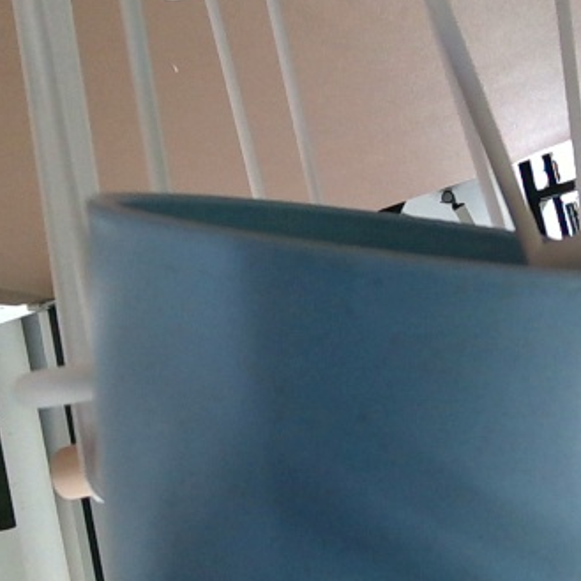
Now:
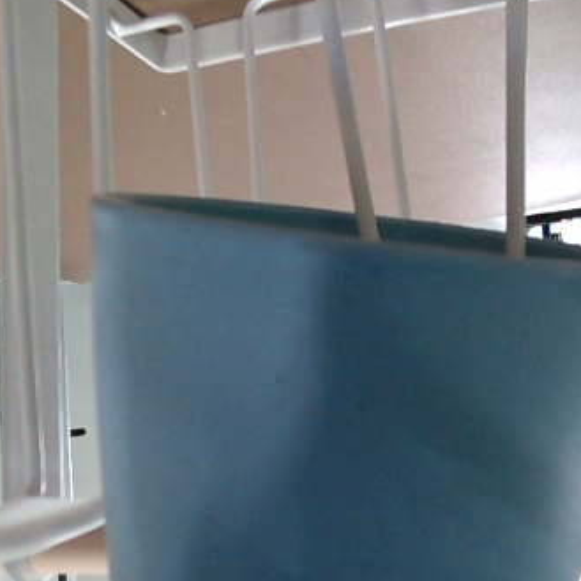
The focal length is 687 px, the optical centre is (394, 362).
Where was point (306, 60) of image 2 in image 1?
out of view
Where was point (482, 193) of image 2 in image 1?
[502, 129]
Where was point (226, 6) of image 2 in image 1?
out of view
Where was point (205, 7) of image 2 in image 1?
out of view
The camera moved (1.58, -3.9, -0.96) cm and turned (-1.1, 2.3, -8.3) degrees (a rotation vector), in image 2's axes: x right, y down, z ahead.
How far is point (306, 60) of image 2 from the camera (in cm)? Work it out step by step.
Same point in image 1: out of view, so can't triangulate
Depth ≈ 27.1 cm
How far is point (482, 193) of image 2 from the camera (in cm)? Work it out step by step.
Same point in image 1: (502, 129)
Lens distortion: small
Without the rotation = (502, 129) rotated by (1.1, -2.3, 8.3) degrees = (508, 132)
Parallax in y = 132 - 193 = -61 px
Pixels from centre = 132 - 362 = -230 px
Depth = (focal length * move down - pixels from centre * move ahead) / parallax = (687 * (-3.9) - (-230) * (-0.96)) / (-61) = (-2679.3 - 220.8) / (-61) = -2900.1 / (-61) = 47.5 cm
